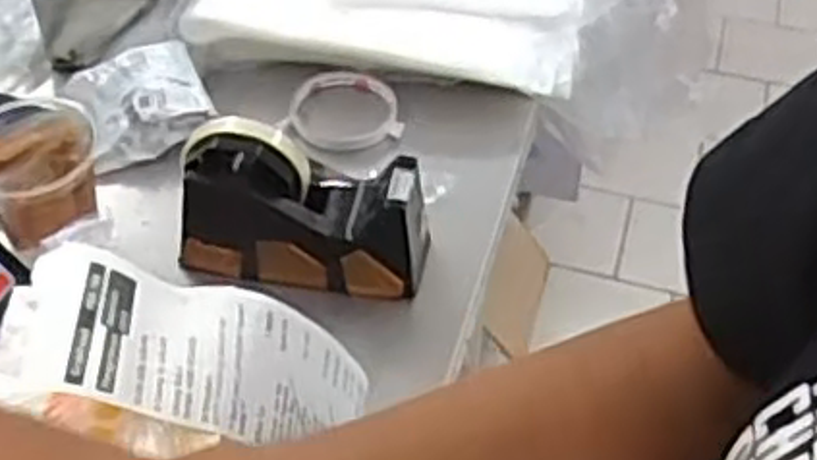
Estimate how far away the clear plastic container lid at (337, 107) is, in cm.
87.9
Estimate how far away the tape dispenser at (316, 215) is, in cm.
74.0
